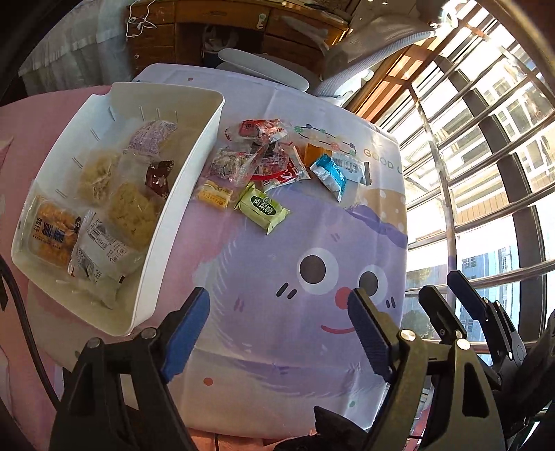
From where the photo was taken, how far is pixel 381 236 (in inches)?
13.64

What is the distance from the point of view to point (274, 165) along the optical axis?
0.304 meters

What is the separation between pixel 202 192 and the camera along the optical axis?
271mm

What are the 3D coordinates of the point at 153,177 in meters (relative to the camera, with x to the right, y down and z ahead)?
(-0.170, -0.081, 0.254)

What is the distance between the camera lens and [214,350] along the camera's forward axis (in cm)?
23.7

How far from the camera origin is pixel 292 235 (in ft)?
0.998

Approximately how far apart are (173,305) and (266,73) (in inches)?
19.44

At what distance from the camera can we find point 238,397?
8.85 inches

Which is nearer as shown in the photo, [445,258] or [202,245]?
[202,245]

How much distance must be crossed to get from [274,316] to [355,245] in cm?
16.9

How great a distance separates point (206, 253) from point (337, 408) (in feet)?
1.035

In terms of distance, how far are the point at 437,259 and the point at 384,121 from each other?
0.648m

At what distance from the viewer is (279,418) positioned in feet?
0.744

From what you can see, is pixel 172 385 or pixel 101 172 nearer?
pixel 172 385

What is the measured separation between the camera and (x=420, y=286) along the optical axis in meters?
0.401

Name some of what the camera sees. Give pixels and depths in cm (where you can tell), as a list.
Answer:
- white bin [167,222]: 20.2 cm
- dark red candy [158,177]: 25.6 cm
- cartoon-face cloth [312,312]: 28.2 cm
- purple-print wrapper [153,137]: 24.4 cm
- orange-labelled pastry pack [52,229]
- grey barcode packet [104,250]: 18.7 cm

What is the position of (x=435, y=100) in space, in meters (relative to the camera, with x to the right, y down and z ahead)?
(0.484, -0.410, 0.412)

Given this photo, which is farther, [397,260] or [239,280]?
[397,260]
